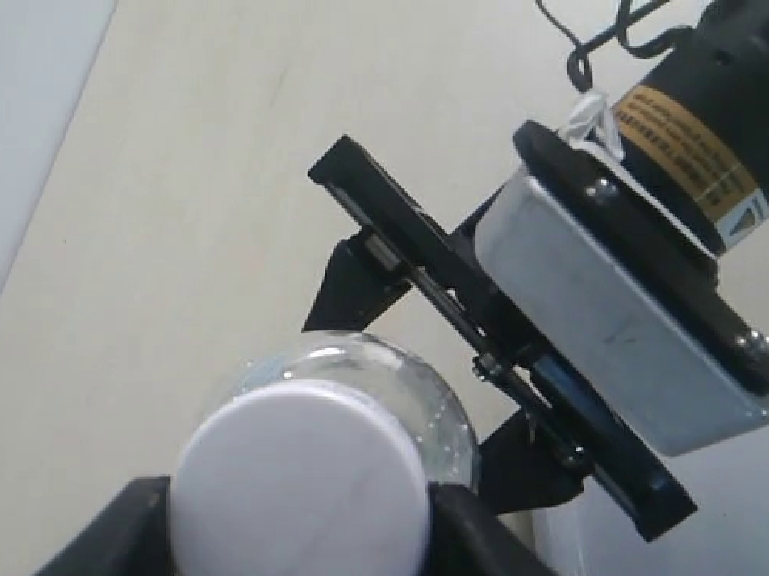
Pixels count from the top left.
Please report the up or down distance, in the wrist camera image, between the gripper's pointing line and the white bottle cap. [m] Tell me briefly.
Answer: 0.014 m up.
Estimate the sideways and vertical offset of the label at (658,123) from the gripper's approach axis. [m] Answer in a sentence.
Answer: Move the gripper 0.099 m right and 0.052 m up.
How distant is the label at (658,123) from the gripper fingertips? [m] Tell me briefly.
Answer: About 0.164 m from the label at (658,123).
